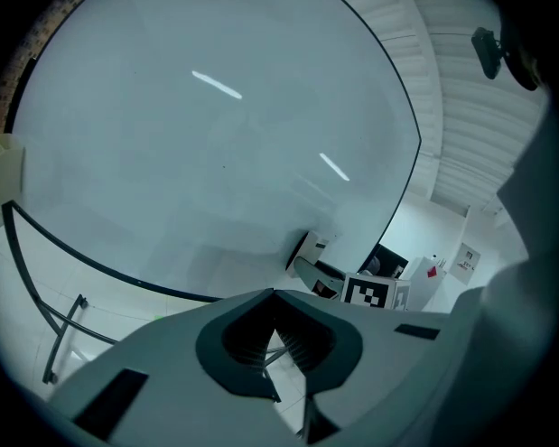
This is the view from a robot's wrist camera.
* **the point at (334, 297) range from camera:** 0.19 m.
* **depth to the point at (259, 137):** 0.18 m.
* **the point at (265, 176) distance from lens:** 0.21 m.
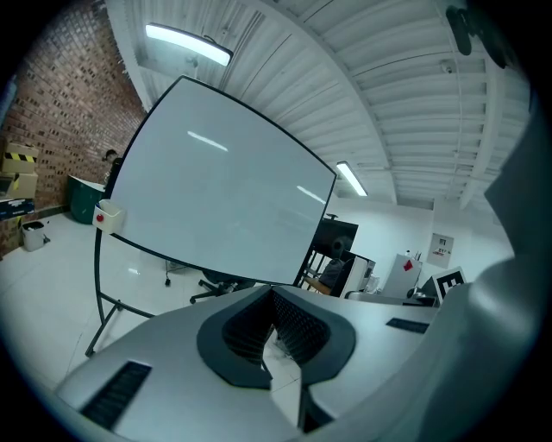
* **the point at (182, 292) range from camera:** 1.27 m.
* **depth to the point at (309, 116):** 1.74 m.
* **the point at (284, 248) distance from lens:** 0.80 m.
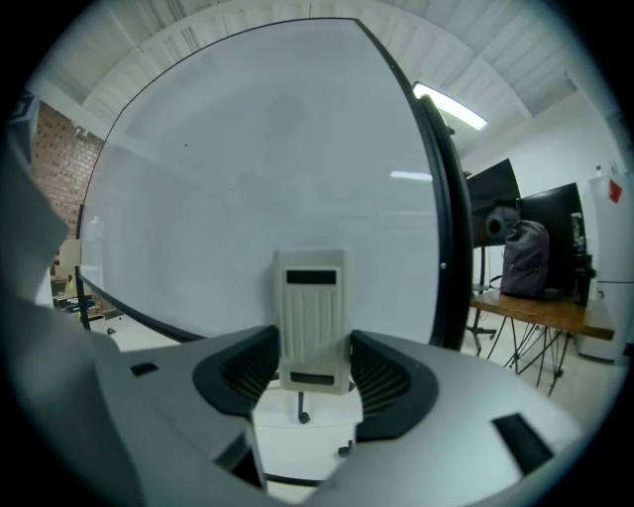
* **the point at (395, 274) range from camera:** 0.12 m.
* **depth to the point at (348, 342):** 0.08 m.
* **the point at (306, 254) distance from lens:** 0.09 m.
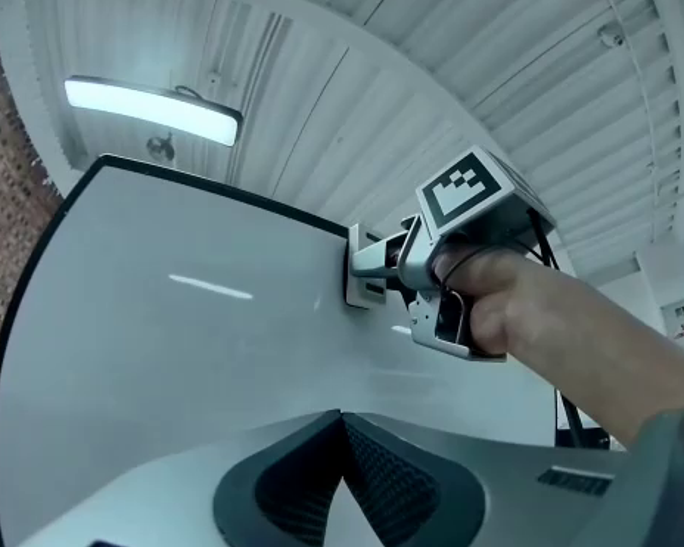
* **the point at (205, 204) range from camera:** 0.28 m.
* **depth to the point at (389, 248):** 0.22 m.
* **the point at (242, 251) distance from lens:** 0.28 m.
